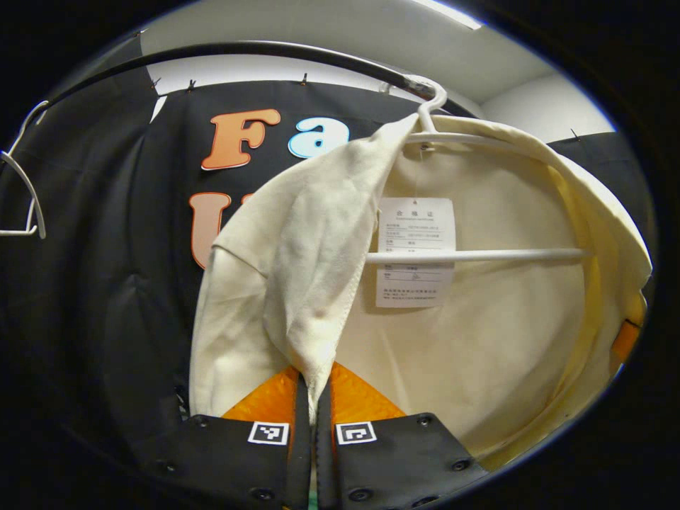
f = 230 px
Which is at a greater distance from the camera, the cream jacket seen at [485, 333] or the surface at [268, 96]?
the surface at [268, 96]

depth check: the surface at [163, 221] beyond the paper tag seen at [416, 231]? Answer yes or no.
yes

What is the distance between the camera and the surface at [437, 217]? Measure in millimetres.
approximately 136 millimetres

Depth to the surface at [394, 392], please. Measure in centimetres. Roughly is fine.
approximately 13 centimetres

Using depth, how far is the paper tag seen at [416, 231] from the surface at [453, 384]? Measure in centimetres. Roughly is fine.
approximately 13 centimetres

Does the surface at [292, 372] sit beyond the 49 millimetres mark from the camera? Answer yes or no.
yes

